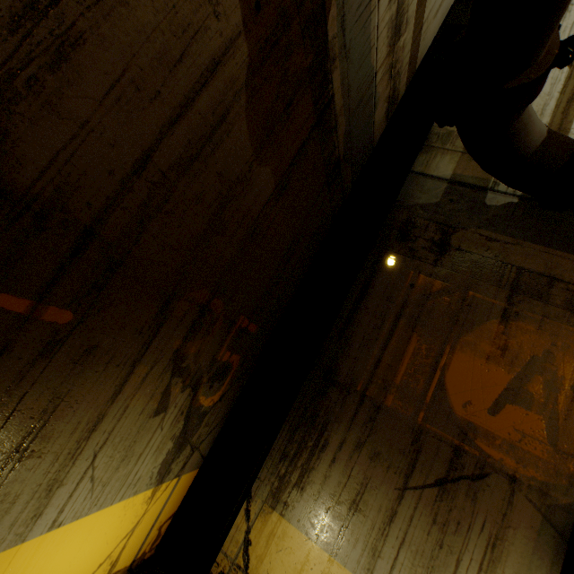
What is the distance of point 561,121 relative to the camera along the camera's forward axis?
3.37m

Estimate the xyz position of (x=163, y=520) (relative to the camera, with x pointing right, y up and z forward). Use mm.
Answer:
(-1090, -2065, 2537)

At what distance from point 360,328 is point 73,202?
2705 mm

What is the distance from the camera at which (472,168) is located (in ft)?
11.3

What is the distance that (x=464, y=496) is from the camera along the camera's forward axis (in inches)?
94.4

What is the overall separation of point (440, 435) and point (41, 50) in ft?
11.1

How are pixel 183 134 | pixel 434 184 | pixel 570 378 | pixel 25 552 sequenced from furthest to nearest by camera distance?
pixel 434 184 → pixel 570 378 → pixel 25 552 → pixel 183 134

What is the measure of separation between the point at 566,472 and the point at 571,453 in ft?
0.51

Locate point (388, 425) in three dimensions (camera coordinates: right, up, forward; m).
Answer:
(0.96, -1.31, 2.71)

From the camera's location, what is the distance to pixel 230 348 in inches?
93.0

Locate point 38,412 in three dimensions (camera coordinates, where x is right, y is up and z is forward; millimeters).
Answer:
(-999, -502, 1152)

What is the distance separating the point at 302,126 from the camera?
6.61ft

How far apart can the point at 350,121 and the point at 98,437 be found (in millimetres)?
3046

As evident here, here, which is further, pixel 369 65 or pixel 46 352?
pixel 369 65

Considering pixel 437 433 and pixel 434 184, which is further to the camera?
pixel 434 184

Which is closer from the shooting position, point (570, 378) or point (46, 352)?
point (46, 352)

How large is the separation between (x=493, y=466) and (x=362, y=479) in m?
1.10

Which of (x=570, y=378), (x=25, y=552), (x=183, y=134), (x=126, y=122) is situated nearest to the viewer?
(x=126, y=122)

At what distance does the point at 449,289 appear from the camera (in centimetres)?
301

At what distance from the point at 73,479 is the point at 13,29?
182 centimetres

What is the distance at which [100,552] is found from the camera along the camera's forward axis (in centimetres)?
190

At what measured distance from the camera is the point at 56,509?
1430 mm

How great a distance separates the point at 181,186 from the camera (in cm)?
133
